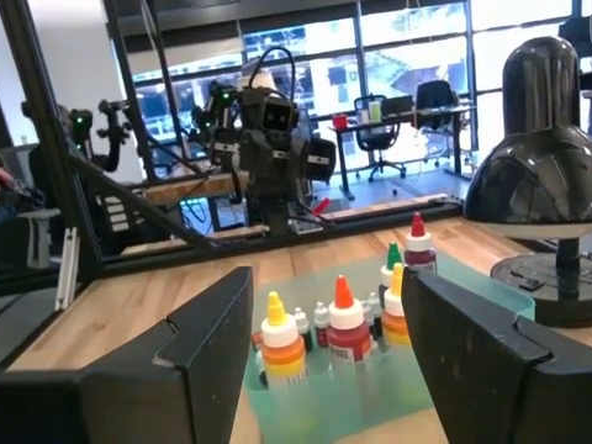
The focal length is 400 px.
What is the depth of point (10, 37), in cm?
63.5
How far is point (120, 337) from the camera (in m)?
0.523
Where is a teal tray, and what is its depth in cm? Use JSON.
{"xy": [347, 400], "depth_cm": 30.1}
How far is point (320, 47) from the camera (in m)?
4.052
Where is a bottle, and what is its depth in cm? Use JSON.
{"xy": [281, 341], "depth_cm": 30.3}
